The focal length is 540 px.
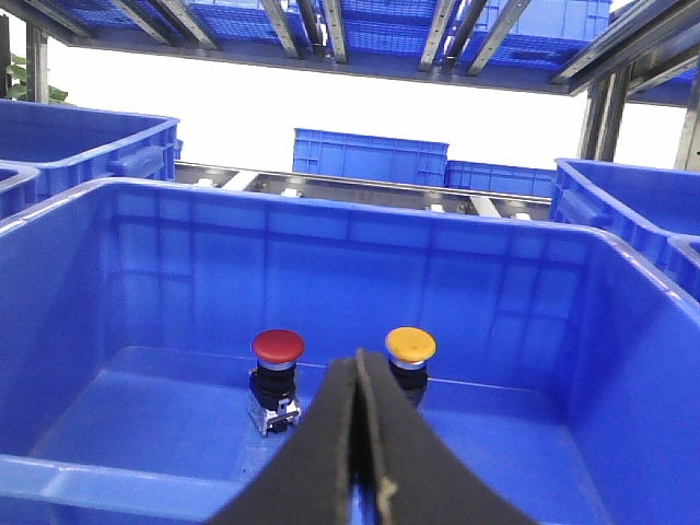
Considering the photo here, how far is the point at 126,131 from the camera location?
2.538ft

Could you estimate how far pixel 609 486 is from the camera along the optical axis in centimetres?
37.6

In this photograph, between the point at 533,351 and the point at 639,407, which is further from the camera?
the point at 533,351

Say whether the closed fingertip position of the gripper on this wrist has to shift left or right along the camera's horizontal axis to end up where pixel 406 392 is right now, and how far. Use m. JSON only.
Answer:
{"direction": "right", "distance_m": 0.043}

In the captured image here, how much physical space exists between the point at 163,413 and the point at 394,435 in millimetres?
391

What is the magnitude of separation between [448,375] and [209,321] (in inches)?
8.86

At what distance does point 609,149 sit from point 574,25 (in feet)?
1.42

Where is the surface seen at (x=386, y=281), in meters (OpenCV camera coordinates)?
(0.035, 0.027, 0.465)

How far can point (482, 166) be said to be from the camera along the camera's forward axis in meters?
1.83

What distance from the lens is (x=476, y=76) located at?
6.689 feet

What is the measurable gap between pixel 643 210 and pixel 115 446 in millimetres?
713

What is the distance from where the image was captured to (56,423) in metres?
0.40

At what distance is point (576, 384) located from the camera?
44.7 cm

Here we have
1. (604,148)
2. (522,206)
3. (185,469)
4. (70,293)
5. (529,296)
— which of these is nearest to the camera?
(185,469)

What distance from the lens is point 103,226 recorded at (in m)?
0.45

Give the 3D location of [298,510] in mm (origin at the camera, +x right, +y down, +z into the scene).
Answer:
(-6, 30, 64)

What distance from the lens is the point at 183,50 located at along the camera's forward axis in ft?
6.77

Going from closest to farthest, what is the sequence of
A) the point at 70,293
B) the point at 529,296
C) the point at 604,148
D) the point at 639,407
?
the point at 639,407
the point at 70,293
the point at 529,296
the point at 604,148

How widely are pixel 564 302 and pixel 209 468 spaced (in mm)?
314

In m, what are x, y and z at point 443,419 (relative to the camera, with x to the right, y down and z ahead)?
(0.081, 0.142, 0.453)

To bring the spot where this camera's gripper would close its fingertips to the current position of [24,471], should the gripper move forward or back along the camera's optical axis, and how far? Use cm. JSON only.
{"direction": "forward", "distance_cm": 5.1}

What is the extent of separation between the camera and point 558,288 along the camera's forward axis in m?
0.46

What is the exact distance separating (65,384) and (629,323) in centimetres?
41.5

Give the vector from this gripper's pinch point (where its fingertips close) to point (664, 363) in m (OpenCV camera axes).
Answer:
(0.192, 0.038, 0.217)

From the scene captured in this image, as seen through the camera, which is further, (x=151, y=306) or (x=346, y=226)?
(x=151, y=306)

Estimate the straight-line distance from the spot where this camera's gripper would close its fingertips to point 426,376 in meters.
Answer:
0.32

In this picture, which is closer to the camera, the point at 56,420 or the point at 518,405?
the point at 56,420
